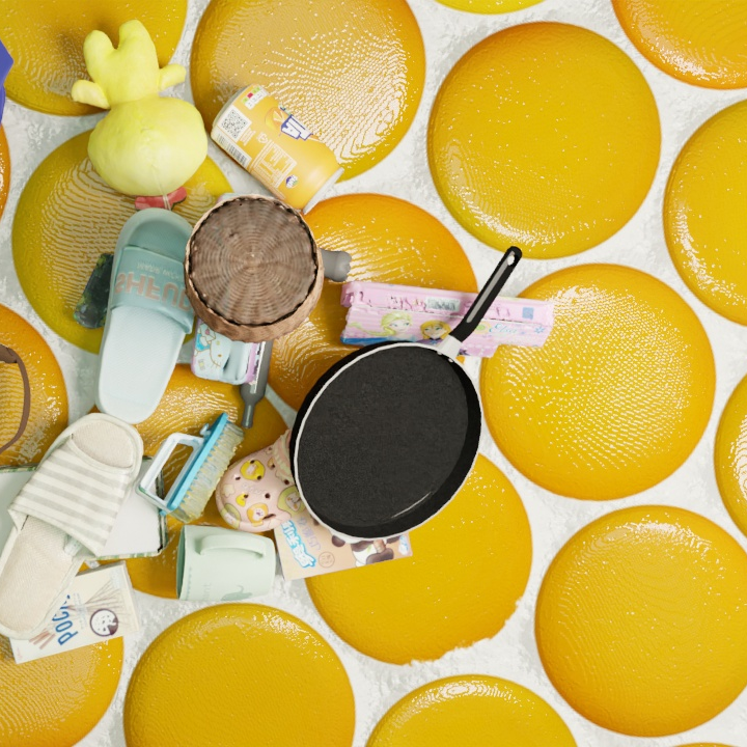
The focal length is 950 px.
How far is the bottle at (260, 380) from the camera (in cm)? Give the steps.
Edge pixels: (263, 341), (243, 428)
True span across the line of sight ≈ 10.2 cm
Apparent span = √((263 - 243)² + (428 - 341)²) = 89 px
Depth = focal length · true span / apparent span = 950 · 10.2 / 89 = 108.9 cm
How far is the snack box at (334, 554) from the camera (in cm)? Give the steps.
Edge pixels: (279, 562), (409, 536)
True span across the line of sight ≈ 15.2 cm
Apparent span = √((409 - 279)² + (562 - 536)²) = 133 px
Depth = focal length · true span / apparent span = 950 · 15.2 / 133 = 108.6 cm
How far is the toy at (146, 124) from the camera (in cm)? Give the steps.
Edge pixels: (121, 25), (173, 203)
True span across the line of sight ≈ 20.6 cm
Apparent span = √((173 - 121)² + (203 - 25)²) = 185 px
Depth = focal length · true span / apparent span = 950 · 20.6 / 185 = 105.8 cm
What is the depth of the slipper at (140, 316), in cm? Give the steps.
Edge pixels: (166, 209), (133, 424)
True span across the line of sight ≈ 24.1 cm
Apparent span = √((166 - 133)² + (424 - 209)²) = 218 px
Depth = focal length · true span / apparent span = 950 · 24.1 / 218 = 105.0 cm
